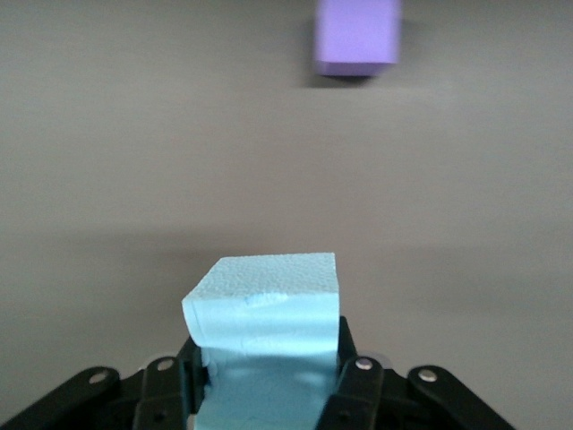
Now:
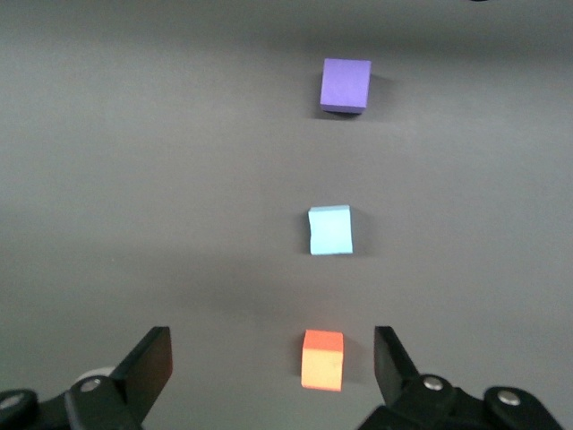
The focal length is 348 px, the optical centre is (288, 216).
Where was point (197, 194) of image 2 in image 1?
[146, 214]
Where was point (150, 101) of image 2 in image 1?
[55, 79]
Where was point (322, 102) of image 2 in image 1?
[326, 59]
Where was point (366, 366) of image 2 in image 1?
hidden
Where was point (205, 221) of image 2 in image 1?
[162, 251]
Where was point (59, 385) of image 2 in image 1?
out of view
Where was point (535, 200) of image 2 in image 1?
out of view
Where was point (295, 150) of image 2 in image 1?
[285, 137]
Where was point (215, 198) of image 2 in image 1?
[173, 216]
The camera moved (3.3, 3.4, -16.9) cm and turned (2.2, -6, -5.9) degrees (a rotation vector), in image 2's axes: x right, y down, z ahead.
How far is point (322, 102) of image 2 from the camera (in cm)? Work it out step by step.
Same point in image 1: (326, 59)
Lens distortion: small
With the camera's turn undone = (326, 59) rotated by (-2.2, 6, 5.9) degrees = (378, 79)
Parallax in x = 378 − 322 = 56 px
Pixels from centre = 378 − 288 = 90 px
Depth = (focal length × move right − pixels from centre × move ahead) ÷ parallax = (348 × 3.3 − 90 × (-16.9)) ÷ 56 = (1148.4 − (-1521)) ÷ 56 = 2669.4 ÷ 56 = 47.7 cm
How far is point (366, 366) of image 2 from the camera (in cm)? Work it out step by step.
Same point in image 1: hidden, so can't triangulate
Estimated depth ≈ 58.0 cm
